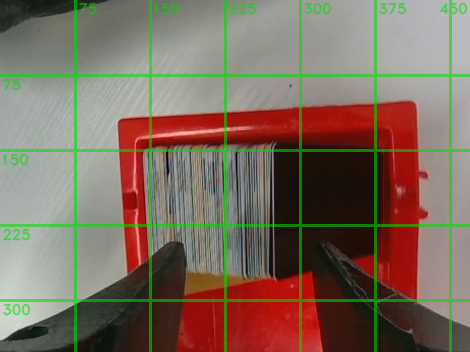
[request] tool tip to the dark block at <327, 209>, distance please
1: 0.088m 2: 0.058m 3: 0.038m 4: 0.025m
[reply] 3
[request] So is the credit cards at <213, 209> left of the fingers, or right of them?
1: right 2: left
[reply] 2
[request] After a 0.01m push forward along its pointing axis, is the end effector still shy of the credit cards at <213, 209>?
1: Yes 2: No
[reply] 1
